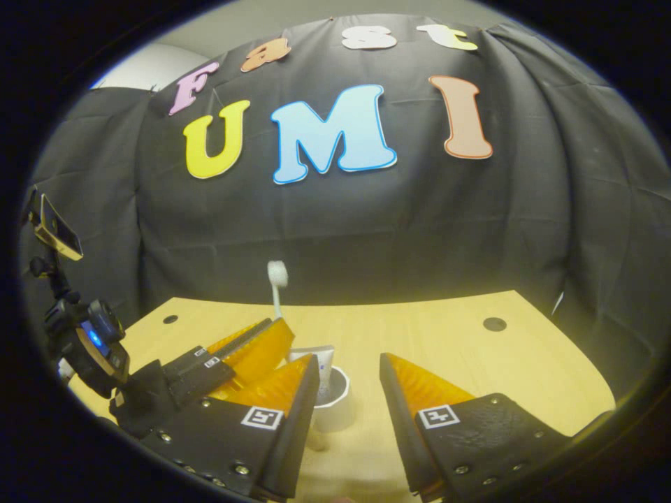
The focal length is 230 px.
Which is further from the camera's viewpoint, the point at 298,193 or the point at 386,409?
the point at 298,193

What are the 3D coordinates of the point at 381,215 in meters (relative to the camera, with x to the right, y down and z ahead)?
(0.117, -0.105, 0.558)

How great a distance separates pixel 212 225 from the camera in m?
0.68

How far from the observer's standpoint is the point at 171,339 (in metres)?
0.39

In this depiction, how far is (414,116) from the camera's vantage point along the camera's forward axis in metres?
0.47

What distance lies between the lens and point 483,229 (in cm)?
51.0

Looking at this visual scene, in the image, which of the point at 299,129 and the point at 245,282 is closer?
the point at 299,129

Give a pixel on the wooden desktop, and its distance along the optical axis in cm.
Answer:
[450, 349], 30.7 cm

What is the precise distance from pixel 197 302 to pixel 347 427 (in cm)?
59.1

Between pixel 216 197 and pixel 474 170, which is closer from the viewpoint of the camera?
pixel 474 170

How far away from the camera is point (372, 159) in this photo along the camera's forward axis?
52.8cm

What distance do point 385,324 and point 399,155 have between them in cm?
46.0

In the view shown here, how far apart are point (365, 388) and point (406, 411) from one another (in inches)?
9.49

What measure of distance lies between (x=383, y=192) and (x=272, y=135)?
0.39m

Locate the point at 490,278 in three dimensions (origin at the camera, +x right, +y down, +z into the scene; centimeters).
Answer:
(44.6, 8.6, 53.5)

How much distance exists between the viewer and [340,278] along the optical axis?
0.62 m

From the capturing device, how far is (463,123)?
43.9 cm

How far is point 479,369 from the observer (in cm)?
24.2
